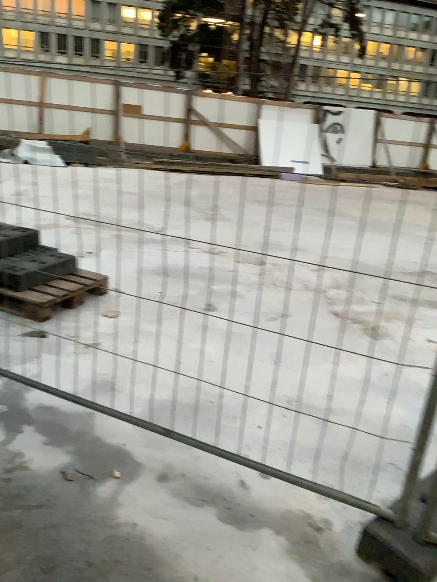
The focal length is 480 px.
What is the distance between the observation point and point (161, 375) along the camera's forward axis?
2.87 m

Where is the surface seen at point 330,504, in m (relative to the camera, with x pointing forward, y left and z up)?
(2.01, -0.47, -0.92)

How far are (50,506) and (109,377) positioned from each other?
0.99 meters

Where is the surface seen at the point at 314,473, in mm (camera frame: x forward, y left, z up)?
(2178, -435, -850)

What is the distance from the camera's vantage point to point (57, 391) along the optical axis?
8.25 feet

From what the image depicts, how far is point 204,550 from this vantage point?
1748mm

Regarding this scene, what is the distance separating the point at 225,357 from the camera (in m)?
3.14

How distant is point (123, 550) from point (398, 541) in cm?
97

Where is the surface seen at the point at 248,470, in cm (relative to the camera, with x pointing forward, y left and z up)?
(214, -14, -83)

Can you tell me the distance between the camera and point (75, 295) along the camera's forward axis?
380 cm

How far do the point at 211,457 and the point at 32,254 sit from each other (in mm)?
2591

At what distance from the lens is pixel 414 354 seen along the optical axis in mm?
3346

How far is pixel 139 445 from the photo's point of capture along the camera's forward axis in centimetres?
223

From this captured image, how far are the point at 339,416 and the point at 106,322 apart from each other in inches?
69.8

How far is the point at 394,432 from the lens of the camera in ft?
8.28

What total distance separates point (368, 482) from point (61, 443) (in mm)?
1397

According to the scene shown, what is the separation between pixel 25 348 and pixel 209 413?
1.32 meters

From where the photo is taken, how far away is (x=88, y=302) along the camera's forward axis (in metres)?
3.87

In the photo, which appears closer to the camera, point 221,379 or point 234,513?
point 234,513
